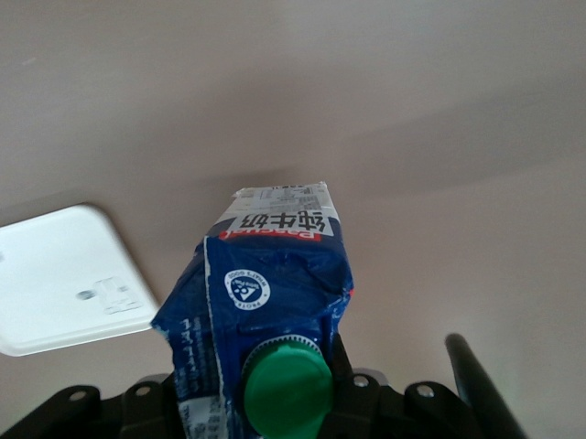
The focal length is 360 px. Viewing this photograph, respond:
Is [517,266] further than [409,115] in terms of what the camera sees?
Yes

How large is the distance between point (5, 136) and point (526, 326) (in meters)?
0.756

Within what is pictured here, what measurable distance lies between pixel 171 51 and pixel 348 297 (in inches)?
14.45

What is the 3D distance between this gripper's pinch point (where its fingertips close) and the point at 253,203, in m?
0.090

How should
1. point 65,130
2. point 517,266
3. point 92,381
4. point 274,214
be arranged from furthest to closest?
point 92,381, point 517,266, point 65,130, point 274,214

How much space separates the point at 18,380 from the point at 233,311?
0.783 metres

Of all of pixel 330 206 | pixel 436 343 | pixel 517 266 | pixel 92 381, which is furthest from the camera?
pixel 92 381

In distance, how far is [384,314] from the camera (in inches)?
20.75

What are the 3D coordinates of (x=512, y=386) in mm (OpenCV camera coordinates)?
(359, 274, 580)

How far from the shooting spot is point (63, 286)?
0.534m

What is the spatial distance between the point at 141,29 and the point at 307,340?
1.294 feet

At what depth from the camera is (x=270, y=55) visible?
0.378 meters

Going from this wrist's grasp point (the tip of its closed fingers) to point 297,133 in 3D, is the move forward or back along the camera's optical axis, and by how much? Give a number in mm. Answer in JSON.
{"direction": "forward", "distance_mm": 251}

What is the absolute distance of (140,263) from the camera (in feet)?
1.687

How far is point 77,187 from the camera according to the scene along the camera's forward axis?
0.464 metres

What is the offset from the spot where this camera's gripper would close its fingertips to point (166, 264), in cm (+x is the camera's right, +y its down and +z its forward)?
(-17.6, 0.4, 34.8)

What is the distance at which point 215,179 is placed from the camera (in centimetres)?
44.7

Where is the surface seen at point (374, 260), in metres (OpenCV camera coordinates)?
(0.108, 0.054, 0.485)

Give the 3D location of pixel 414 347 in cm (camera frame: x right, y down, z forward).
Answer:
(18.7, 19.8, 55.4)

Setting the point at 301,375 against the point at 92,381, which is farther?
the point at 92,381

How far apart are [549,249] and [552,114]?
17.9cm

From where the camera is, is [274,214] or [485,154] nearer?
[274,214]

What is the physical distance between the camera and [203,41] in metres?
0.376

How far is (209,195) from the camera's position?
457 millimetres

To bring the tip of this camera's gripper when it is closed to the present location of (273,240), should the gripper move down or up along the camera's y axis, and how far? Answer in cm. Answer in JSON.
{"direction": "up", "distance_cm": 5.2}

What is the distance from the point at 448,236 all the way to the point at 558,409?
1.348 ft

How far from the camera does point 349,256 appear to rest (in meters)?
0.485
